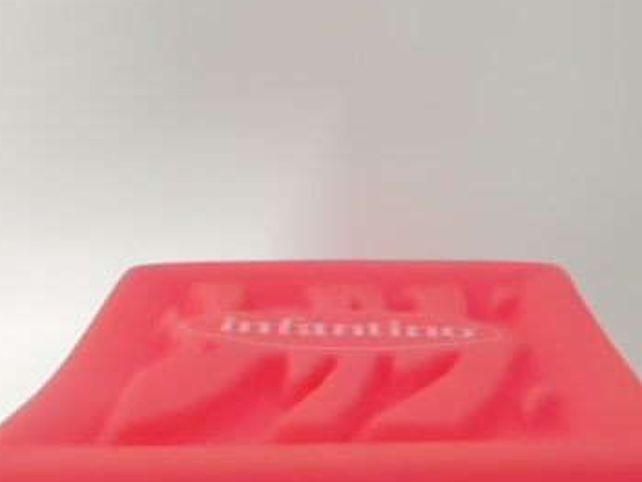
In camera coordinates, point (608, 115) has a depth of 146 mm.
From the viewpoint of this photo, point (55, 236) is 155 mm away.
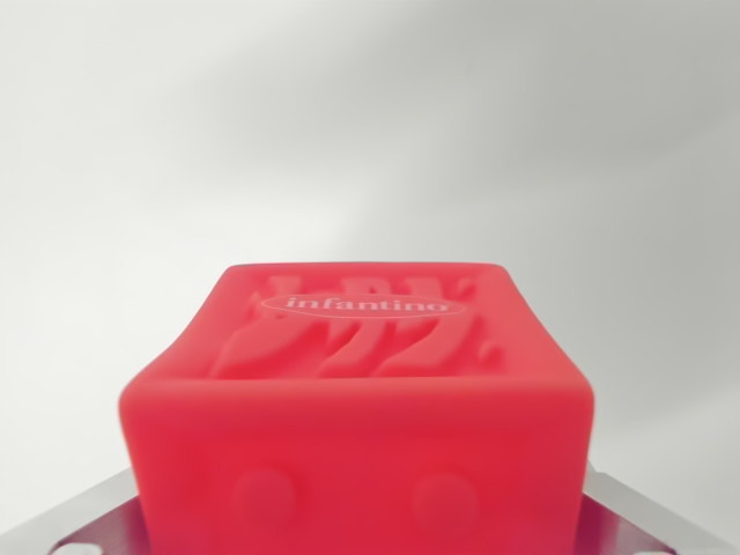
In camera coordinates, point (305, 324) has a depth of 81 mm.
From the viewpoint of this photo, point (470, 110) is 232 mm away.
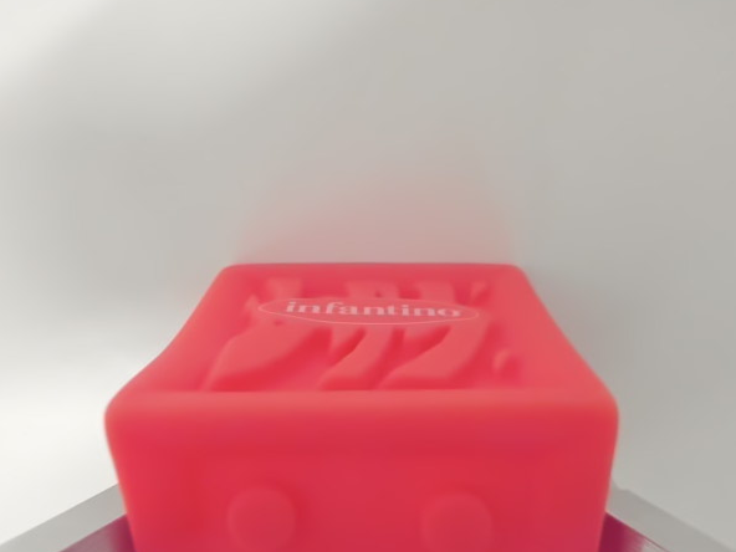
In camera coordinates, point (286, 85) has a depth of 105 mm.
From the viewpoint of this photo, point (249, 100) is 105 mm away.
